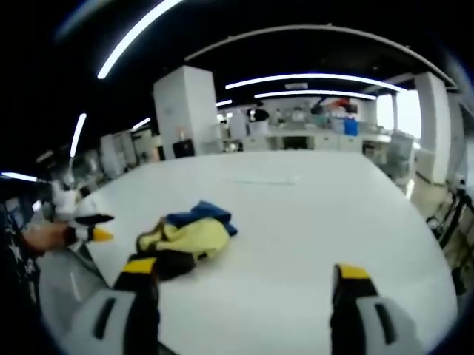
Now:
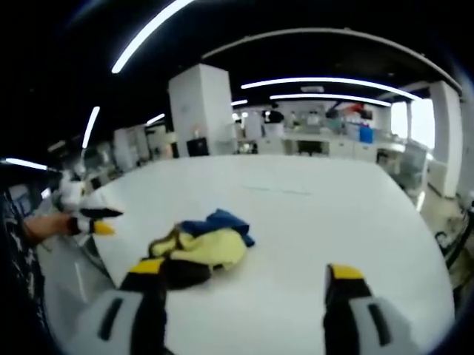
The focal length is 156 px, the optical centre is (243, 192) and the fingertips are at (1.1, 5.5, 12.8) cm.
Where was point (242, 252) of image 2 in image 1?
[225, 240]
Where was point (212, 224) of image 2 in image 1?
[194, 215]
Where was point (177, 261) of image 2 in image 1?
[162, 251]
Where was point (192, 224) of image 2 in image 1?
[177, 216]
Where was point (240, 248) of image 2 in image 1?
[222, 236]
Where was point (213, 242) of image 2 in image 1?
[196, 231]
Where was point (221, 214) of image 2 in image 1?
[203, 206]
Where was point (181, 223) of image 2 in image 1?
[166, 217]
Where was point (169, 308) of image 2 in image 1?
[162, 308]
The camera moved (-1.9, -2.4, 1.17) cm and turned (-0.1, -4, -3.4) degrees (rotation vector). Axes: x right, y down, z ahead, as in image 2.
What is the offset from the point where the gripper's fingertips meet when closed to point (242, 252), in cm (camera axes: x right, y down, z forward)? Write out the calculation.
Match in image 1: (225, 240)
Lens distortion: too large to triangulate
Depth by eye ≈ 28.8 cm
Right of the camera ≈ -0.1 cm
Down from the camera ≈ 11.8 cm
Offset = (right, down, depth) - fingertips = (-0.1, 11.8, 28.8) - (1.1, 5.5, 12.8) = (-1.2, 6.3, 16.0) cm
Would closing now pinch that exact spot? no
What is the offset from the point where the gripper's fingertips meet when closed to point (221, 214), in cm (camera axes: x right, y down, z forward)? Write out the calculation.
Match in image 1: (203, 206)
Lens distortion: small
With the camera's turn undone = (203, 206) rotated by (0.1, 4, 3.4) degrees = (214, 203)
Disparity in y = 203 - 214 = -11 px
Pixels from centre = 203 - 192 = 11 px
Depth = (focal length × move down - pixels from centre × move ahead) / disparity = (156 × (-2.4) - 11 × 1.17) / (-11) = (-374.4 - 12.87) / (-11) = -387.27 / (-11) = 35.2 cm
Right of the camera ≈ -5.0 cm
Down from the camera ≈ 5.2 cm
Offset = (right, down, depth) - fingertips = (-5.0, 5.2, 35.2) - (1.1, 5.5, 12.8) = (-6.1, -0.3, 22.4) cm
Would closing now pinch that exact spot? no
